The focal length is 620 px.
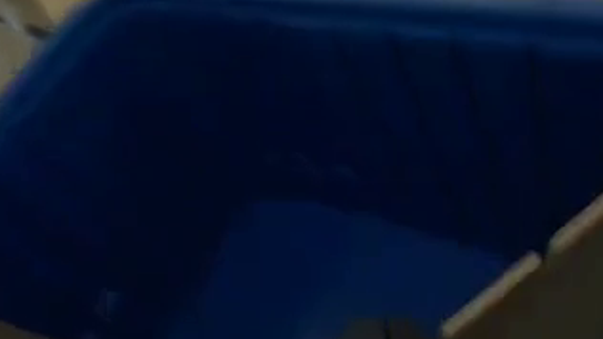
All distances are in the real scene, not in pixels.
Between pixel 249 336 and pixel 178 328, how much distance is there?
0.187 ft

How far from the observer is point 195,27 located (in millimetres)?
383

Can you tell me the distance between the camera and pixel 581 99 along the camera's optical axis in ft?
0.83

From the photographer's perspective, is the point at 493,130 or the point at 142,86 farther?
the point at 142,86

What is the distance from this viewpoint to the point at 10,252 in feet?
1.18

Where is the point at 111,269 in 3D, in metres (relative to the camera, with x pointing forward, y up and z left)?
(0.408, -0.066, 0.125)

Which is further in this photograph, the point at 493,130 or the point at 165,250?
the point at 165,250

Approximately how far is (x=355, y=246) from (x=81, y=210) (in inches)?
7.24

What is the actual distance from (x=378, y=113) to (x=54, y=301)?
0.23 m

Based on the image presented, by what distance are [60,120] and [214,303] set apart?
165mm

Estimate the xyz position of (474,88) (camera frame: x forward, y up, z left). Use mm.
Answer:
(287, 37, -79)

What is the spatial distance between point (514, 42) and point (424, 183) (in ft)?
0.42

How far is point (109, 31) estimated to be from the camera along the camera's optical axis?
15.55 inches

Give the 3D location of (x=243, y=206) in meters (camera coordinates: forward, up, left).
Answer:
(0.490, -0.030, 0.045)

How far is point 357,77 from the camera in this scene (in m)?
0.33

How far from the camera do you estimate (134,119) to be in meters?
0.41

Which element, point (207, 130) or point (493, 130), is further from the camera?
point (207, 130)

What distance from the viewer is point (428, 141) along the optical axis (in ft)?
1.11

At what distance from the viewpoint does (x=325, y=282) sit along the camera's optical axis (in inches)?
16.85

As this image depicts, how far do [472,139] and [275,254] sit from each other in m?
0.19

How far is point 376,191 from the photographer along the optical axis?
1.341 feet
